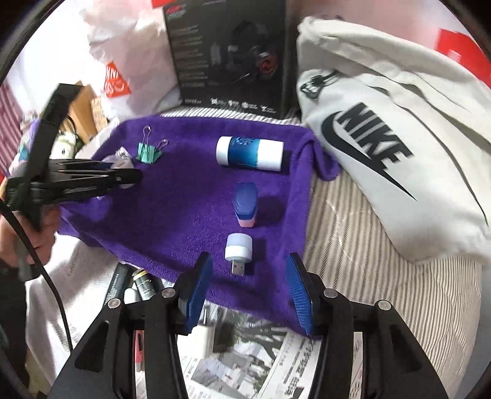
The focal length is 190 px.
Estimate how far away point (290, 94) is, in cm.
25.9
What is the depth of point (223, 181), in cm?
21.4
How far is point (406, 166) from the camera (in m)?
0.12
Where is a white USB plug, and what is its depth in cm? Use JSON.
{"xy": [237, 250], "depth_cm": 14.9}
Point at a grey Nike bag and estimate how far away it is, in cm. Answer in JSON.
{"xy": [383, 147], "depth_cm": 13.9}
